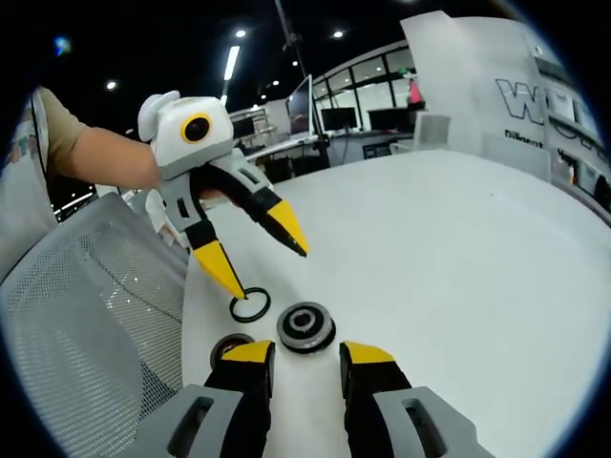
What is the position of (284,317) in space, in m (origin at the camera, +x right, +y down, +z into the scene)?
(-0.018, 0.059, 0.152)

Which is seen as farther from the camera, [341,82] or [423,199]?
[341,82]

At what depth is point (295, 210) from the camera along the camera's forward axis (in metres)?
0.382

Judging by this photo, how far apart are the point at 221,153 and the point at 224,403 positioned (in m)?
0.197

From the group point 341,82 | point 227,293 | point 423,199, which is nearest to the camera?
point 227,293

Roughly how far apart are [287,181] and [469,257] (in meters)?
0.521

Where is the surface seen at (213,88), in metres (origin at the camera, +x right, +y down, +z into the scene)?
(-1.747, -2.857, 2.625)

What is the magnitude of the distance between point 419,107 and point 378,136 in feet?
2.169

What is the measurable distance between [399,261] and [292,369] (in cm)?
15.5

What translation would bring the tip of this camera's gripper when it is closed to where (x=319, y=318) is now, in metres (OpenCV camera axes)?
(0.005, -0.005, 0.019)

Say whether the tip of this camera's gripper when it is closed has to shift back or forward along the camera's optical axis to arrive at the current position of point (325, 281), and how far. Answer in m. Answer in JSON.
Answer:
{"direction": "forward", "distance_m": 0.079}

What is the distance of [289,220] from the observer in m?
0.168

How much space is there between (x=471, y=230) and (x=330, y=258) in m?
0.213

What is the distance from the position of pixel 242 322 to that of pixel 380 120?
331.0 centimetres

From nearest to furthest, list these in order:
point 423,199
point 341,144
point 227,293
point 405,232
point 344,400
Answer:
1. point 344,400
2. point 227,293
3. point 405,232
4. point 423,199
5. point 341,144

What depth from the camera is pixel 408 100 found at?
5.522 feet

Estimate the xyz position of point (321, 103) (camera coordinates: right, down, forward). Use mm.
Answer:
(290, -2995, 3609)

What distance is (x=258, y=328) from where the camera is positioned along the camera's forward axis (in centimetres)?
16.6

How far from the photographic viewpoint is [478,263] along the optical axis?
0.170 metres

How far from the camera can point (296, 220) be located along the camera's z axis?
171 millimetres

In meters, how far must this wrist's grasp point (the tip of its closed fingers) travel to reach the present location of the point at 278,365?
0.042

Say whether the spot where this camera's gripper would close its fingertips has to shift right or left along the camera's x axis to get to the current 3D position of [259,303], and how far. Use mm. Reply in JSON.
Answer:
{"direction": "left", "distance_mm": 53}

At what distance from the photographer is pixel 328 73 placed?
2.940 m

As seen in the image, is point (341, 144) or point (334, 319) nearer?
point (334, 319)

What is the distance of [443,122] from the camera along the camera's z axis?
115.5cm

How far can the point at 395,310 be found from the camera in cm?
15.5

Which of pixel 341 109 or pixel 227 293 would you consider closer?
pixel 227 293
